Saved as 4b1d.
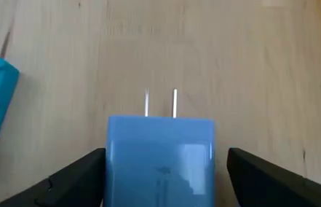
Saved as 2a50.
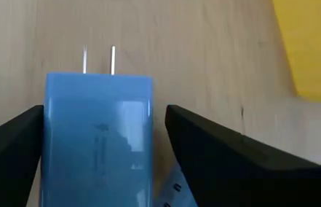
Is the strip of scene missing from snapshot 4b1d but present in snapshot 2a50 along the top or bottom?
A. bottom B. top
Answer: A.
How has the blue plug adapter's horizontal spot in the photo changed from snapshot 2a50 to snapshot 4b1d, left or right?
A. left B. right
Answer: B.
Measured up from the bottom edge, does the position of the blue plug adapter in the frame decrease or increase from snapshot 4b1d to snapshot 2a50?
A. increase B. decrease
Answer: A.
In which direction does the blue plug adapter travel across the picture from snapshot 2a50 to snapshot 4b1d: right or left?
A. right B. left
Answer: A.
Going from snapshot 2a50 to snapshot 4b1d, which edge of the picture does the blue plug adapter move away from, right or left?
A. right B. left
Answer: B.
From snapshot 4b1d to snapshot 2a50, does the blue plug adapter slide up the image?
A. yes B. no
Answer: A.
